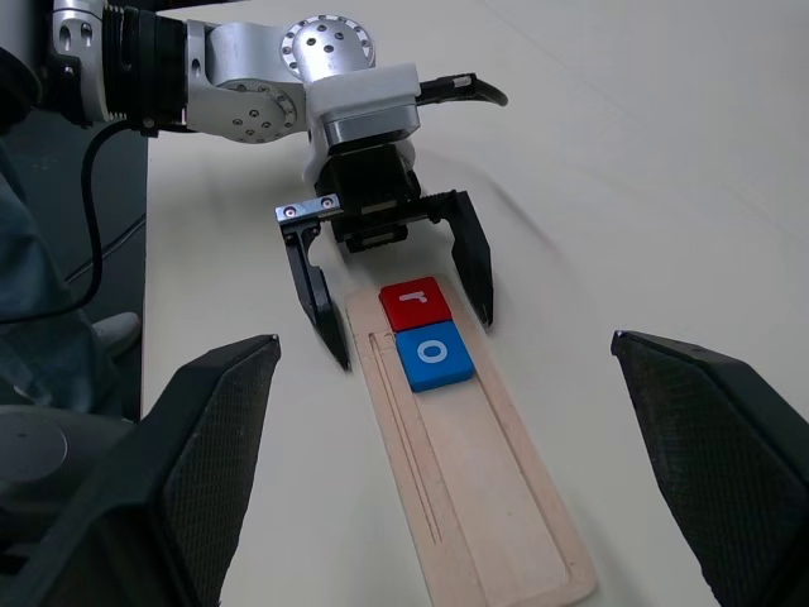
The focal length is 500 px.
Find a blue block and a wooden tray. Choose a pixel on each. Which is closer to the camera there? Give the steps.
Blue block: at (434, 354), depth ≈ 24.5 cm
Wooden tray: at (498, 544), depth ≈ 19.8 cm
Comparison: 19.8 < 24.5
Closer to the camera: wooden tray
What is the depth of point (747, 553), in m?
0.065
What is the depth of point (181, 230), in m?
0.328
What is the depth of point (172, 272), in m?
0.304
